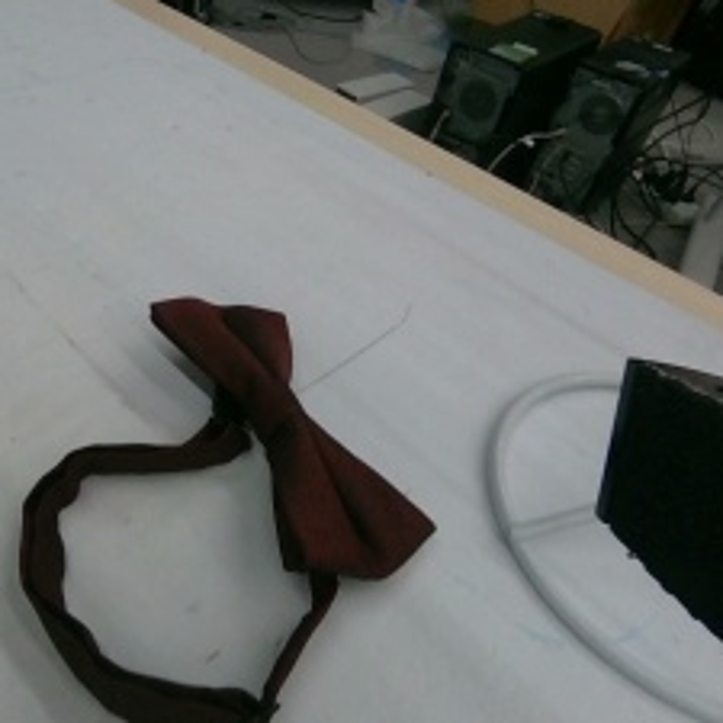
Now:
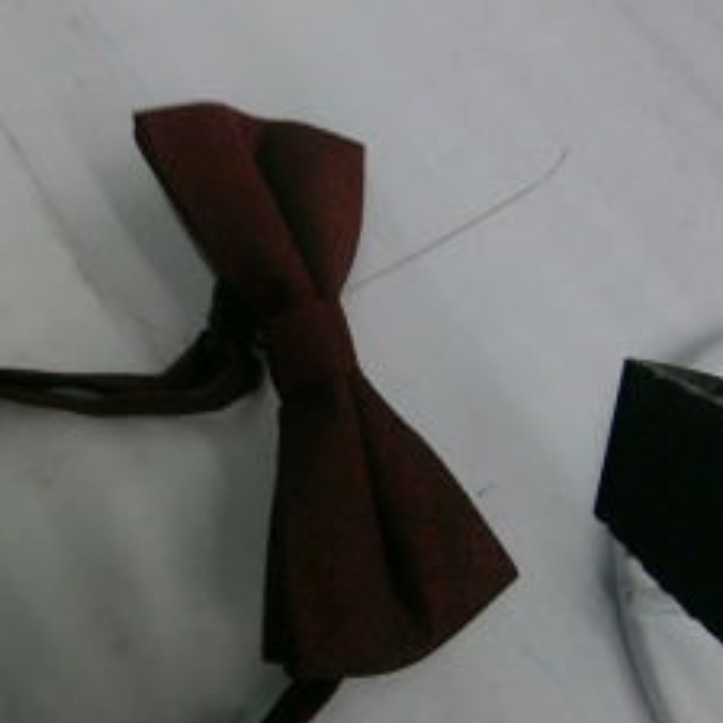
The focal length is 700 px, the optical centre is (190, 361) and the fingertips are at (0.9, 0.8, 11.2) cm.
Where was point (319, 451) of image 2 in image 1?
[292, 459]
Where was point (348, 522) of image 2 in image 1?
[318, 492]
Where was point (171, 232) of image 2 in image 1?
[177, 377]
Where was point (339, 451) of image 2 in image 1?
[303, 452]
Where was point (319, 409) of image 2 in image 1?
[288, 437]
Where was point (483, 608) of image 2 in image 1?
[418, 547]
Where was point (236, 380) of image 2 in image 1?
[234, 440]
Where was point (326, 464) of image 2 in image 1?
[298, 465]
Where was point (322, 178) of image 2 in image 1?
[263, 328]
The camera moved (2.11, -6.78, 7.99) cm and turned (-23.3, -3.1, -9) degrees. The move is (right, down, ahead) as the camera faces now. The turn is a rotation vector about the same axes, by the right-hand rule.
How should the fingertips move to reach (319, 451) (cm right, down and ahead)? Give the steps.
Match in image 1: (292, 459)
Lens distortion: small
Corrected for the turn = (292, 459) rotated by (23.3, 3.1, 9) degrees = (340, 189)
Parallax in y = 189 - 451 = -262 px
Pixels from centre = 189 - 361 = -172 px
Depth = (focal length × move down - pixels from centre × move ahead) / parallax = (700 × (-6.78) - (-172) × 7.99) / (-262) = (-4746 - (-1374.28)) / (-262) = -3371.72 / (-262) = 12.9 cm
Right of the camera = (x - centre x) × depth / focal length = (319 - 190) × 12.9 / 700 = 2.4 cm
Down from the camera = (y - centre y) × depth / focal length = (451 - 361) × 12.9 / 700 = 1.7 cm
From the fingertips = (right, down, depth) - fingertips = (2.4, 1.7, 12.9) - (0.9, 0.8, 11.2) = (1.5, 0.9, 1.7) cm
If I closed now, would that point be between the fingertips? maybe
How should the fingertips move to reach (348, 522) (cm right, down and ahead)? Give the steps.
Match in image 1: (318, 492)
Lens distortion: small
Corrected for the turn = (318, 492) rotated by (23.3, 3.1, 9) degrees = (358, 226)
Parallax in y = 226 - 522 = -296 px
Pixels from centre = 226 - 361 = -135 px
Depth = (focal length × move down - pixels from centre × move ahead) / parallax = (700 × (-6.78) - (-135) × 7.99) / (-296) = (-4746 - (-1078.65)) / (-296) = -3667.35 / (-296) = 12.4 cm
Right of the camera = (x - centre x) × depth / focal length = (348 - 190) × 12.4 / 700 = 2.8 cm
Down from the camera = (y - centre y) × depth / focal length = (522 - 361) × 12.4 / 700 = 2.9 cm
From the fingertips = (right, down, depth) - fingertips = (2.8, 2.9, 12.4) - (0.9, 0.8, 11.2) = (1.9, 2.1, 1.2) cm
If I closed now, would that point be between the fingertips? no
